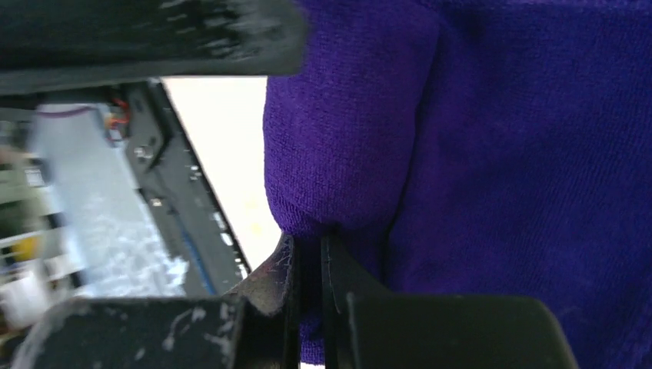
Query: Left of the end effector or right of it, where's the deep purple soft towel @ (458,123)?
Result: Easy: right.
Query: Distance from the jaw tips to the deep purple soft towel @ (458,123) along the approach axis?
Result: 16 mm from the fingertips.
